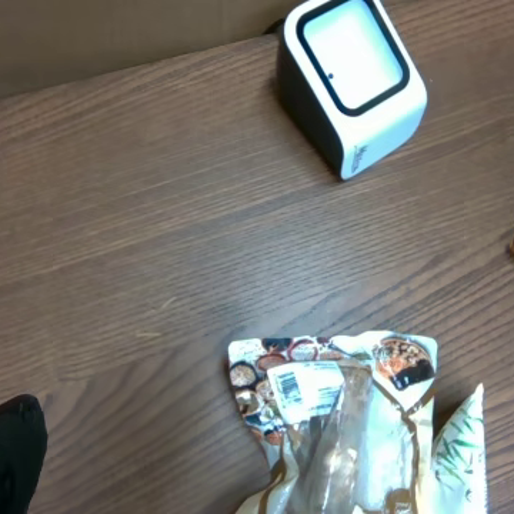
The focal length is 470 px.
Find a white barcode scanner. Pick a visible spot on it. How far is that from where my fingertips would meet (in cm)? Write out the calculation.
Where the fingertips would meet: at (278, 422), depth ~ 9.5 cm
White barcode scanner: at (353, 92), depth ~ 35.1 cm
Ahead = object depth - fingertip depth = 35.1 - 9.5 = 25.6 cm
Right of the fingertips ~ 5.4 cm
Down from the fingertips ~ -16.0 cm
Total distance = sqrt(ahead**2 + right**2 + down**2) = sqrt(25.6**2 + 5.4**2 + (-16.0)**2) = 30.7 cm
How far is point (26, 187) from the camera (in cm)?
38.0
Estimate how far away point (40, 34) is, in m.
0.364
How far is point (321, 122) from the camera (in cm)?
36.2
